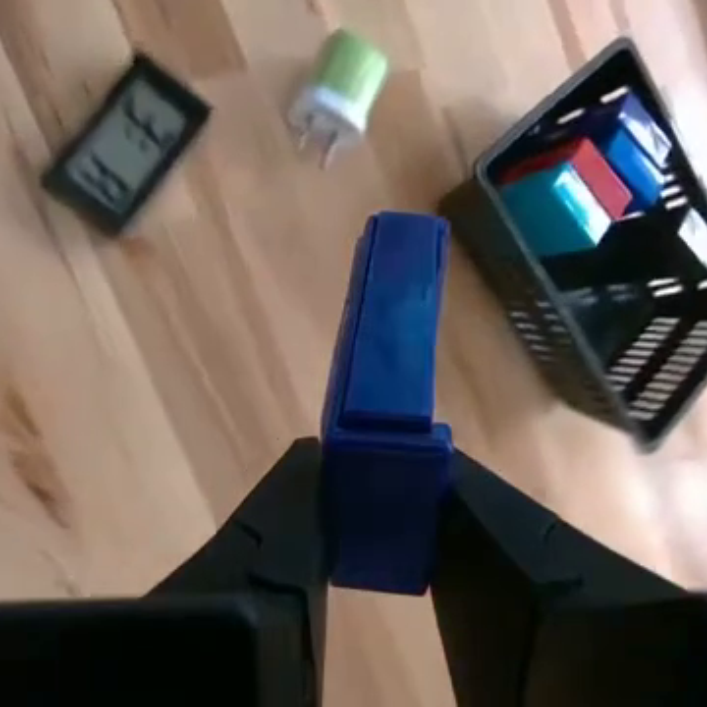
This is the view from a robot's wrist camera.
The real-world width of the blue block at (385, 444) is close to 0.015 metres.
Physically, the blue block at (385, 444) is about 0.066 metres in length.
